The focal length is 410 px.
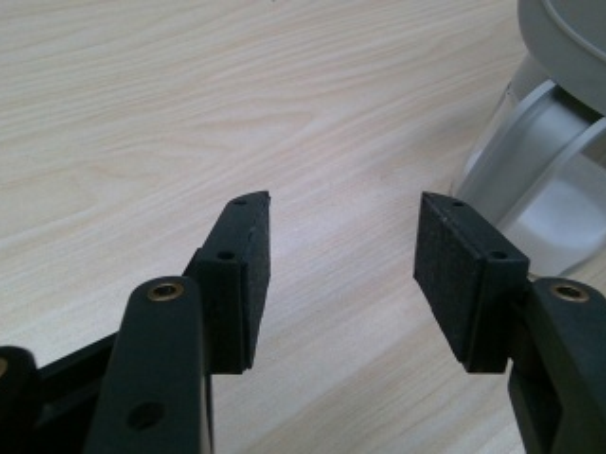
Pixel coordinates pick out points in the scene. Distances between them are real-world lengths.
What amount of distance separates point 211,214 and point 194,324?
131 millimetres

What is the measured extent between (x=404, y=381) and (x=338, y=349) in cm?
2.8

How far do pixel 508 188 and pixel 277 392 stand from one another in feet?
0.357

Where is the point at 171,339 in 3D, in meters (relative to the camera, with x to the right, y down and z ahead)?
(-0.020, 0.017, 0.063)

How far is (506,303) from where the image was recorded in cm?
7.8

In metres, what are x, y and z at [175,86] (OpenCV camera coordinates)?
(-0.075, -0.083, 0.244)

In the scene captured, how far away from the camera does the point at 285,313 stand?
0.169m

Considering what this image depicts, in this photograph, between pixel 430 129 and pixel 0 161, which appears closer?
pixel 0 161

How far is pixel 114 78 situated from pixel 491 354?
0.246 metres

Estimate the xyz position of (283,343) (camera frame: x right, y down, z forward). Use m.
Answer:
(-0.008, 0.046, 0.161)

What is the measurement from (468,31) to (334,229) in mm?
231

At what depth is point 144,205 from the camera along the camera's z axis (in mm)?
193

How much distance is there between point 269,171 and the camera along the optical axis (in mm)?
213

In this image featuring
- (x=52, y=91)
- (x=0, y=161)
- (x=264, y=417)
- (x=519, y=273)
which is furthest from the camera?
(x=52, y=91)

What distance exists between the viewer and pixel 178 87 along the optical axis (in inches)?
9.59

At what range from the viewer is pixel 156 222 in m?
0.188

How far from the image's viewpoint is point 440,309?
0.097 meters

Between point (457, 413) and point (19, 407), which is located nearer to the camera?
point (19, 407)

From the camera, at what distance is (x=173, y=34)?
0.274 metres

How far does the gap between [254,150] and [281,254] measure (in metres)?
0.066

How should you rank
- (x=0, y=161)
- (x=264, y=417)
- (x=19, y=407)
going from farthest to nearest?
(x=0, y=161), (x=264, y=417), (x=19, y=407)

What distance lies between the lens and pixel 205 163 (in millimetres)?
211

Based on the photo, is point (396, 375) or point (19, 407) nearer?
point (19, 407)
